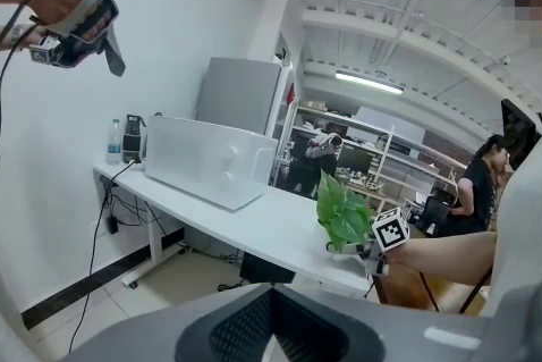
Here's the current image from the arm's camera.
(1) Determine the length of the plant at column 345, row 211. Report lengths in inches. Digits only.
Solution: 6.7
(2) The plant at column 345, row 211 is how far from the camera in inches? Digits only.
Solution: 14.0
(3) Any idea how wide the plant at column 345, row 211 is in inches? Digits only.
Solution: 4.5
